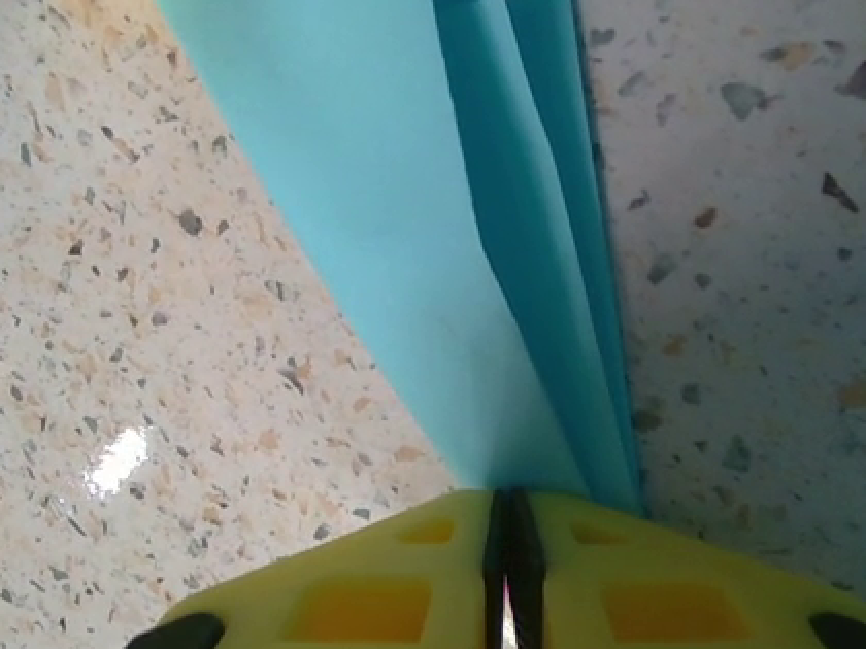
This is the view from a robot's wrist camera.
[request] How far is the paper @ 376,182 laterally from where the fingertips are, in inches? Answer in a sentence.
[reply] The side offset from the fingertips to the paper @ 376,182 works out to 0.6 in left.
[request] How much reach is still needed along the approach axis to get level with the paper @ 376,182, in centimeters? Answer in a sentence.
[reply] Only counting the approach direction, the paper @ 376,182 is forward of the fingertip plane by 1.4 cm.
